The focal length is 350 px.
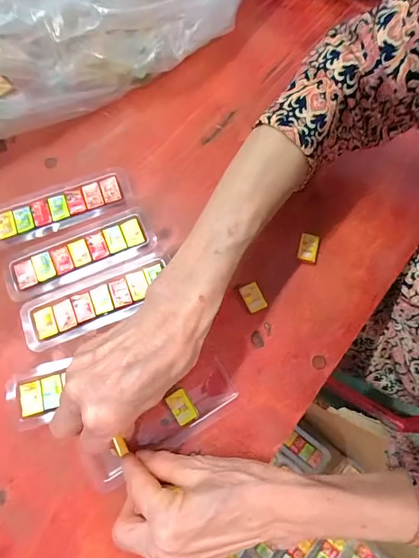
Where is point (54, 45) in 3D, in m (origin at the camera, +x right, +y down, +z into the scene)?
(-0.140, -0.212, 0.332)

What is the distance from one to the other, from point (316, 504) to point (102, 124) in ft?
1.296

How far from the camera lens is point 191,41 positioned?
0.366 m

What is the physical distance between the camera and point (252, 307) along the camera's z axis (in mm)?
310

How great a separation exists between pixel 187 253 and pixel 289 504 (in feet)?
0.581

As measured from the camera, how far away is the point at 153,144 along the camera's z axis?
0.373 m

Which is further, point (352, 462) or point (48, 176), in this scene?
point (352, 462)

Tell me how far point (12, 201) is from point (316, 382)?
330 millimetres

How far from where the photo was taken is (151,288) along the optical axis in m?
0.243

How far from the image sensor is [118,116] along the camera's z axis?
1.265ft

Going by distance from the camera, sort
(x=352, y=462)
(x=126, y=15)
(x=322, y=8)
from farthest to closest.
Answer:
(x=352, y=462), (x=322, y=8), (x=126, y=15)

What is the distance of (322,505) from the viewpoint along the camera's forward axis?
224 millimetres

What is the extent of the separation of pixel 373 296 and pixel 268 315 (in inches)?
3.89

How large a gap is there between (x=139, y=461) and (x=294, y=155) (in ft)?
0.808

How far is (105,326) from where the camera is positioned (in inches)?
12.12

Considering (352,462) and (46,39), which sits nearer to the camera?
(46,39)

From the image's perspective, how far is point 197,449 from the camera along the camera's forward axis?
28.4 cm

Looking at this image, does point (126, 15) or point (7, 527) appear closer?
point (7, 527)

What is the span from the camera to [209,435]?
11.30 inches

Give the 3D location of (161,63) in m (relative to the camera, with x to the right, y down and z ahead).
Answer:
(-0.048, -0.218, 0.366)

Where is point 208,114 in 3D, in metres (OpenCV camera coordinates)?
(-0.001, -0.176, 0.385)

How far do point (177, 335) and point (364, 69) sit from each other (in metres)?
0.215

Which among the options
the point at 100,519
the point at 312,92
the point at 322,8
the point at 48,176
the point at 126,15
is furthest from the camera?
the point at 322,8
